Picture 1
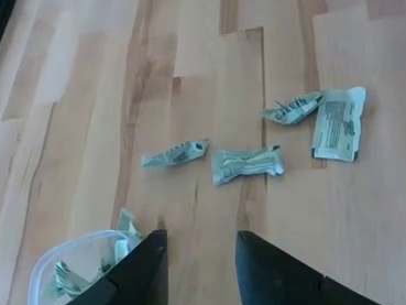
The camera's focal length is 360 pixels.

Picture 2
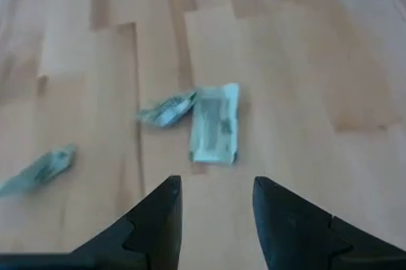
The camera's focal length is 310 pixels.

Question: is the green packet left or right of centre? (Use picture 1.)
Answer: Right

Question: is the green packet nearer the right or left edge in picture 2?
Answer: Left

